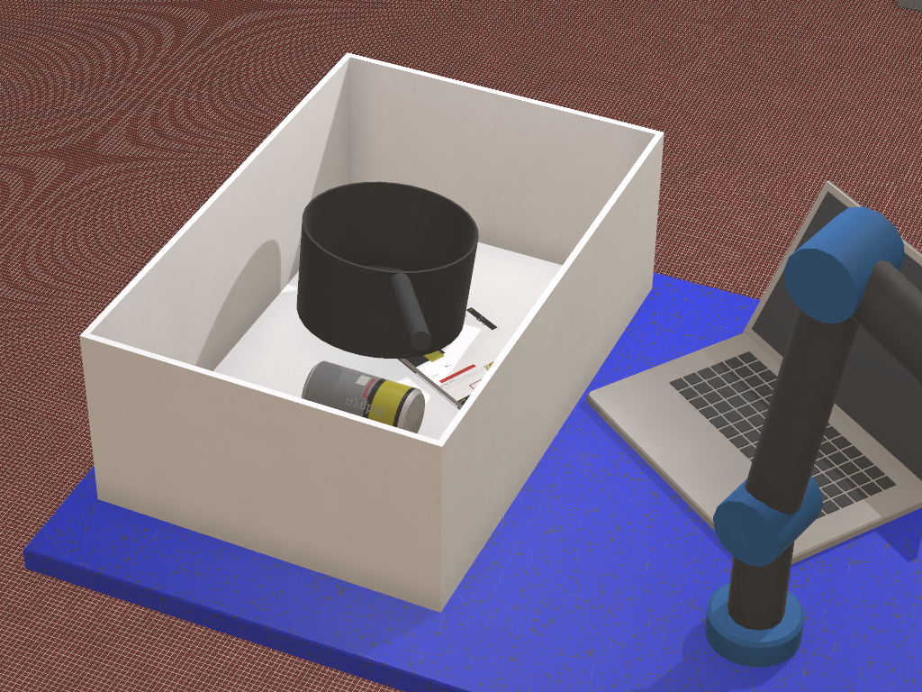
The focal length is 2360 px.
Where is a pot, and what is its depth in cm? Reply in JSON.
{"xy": [385, 242], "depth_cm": 278.4}
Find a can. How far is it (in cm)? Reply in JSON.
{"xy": [366, 396], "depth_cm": 254.5}
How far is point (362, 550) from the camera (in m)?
2.376
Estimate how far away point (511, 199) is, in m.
2.813
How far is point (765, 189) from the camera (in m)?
4.188
